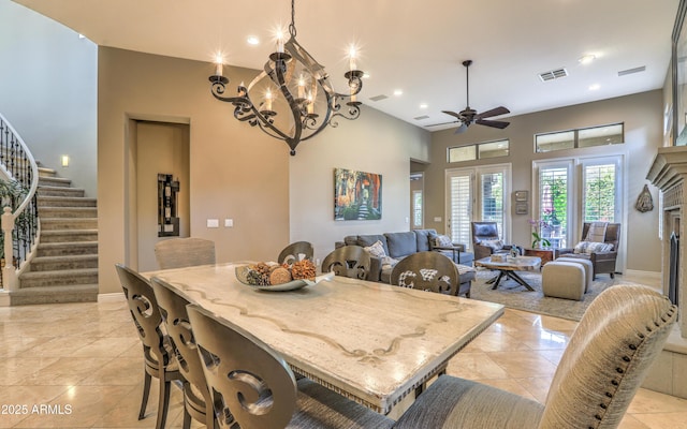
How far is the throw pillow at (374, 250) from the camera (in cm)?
473.8
